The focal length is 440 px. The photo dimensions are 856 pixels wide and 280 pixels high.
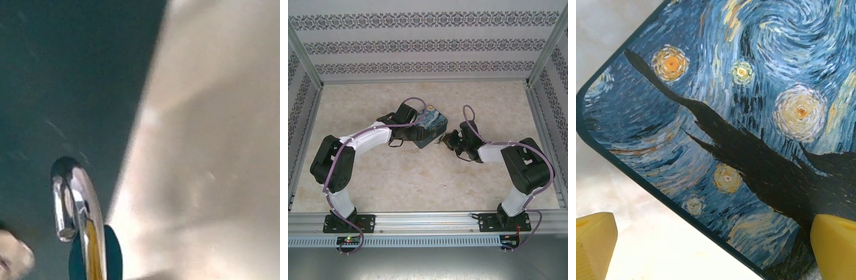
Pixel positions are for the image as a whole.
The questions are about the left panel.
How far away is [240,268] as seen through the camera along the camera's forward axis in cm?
10.8

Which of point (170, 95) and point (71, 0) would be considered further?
point (170, 95)

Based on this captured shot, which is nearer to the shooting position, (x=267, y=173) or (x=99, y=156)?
(x=267, y=173)

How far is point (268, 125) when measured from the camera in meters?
0.098

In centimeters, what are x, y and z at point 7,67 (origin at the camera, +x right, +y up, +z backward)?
(-2.7, 1.5, -8.9)

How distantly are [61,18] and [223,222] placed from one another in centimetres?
6.1

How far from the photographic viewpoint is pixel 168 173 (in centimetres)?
12.2

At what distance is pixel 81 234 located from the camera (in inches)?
3.46

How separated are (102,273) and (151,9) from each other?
63 mm

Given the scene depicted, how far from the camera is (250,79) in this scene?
10.0 centimetres

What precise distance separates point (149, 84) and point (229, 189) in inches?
1.42

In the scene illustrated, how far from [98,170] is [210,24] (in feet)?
0.161

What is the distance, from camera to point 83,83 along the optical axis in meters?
0.106

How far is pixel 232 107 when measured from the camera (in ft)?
0.342

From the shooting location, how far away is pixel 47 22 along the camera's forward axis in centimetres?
9.1

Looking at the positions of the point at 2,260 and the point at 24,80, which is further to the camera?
the point at 2,260

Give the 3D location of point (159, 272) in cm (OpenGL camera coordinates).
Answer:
(0.6, -3.9, -13.0)
